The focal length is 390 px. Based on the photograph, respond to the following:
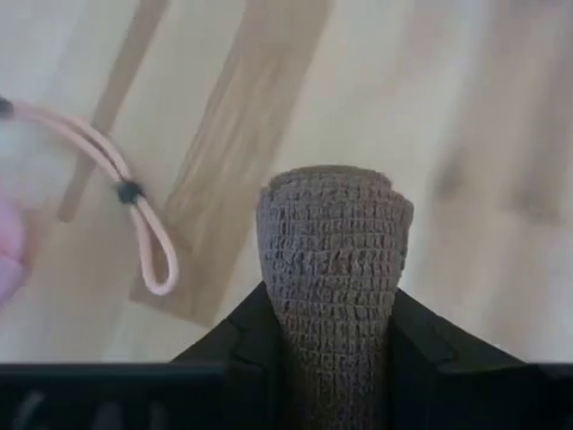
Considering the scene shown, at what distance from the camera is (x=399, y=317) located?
0.246ft

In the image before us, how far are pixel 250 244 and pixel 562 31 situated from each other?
22.0 centimetres

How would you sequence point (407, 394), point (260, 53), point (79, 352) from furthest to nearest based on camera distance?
point (260, 53)
point (79, 352)
point (407, 394)

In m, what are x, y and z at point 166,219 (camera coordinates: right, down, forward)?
(-0.062, 0.002, 0.198)

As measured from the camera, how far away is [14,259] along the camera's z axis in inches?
7.50

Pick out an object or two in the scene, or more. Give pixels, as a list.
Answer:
- pink looped cord [142,227]

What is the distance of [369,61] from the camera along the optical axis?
8.56 inches

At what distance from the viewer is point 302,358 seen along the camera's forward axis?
0.078 m

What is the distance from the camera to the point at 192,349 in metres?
0.064

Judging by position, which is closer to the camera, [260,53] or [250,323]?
[250,323]

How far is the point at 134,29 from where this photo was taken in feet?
0.696

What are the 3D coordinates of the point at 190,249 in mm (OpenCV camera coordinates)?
(-49, 17, 197)

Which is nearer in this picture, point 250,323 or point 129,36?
point 250,323

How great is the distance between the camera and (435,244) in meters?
0.205

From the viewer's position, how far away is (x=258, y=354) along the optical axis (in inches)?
2.39

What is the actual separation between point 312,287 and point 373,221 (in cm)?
1.8

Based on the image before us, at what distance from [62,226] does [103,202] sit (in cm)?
2.3

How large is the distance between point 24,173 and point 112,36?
0.087 m
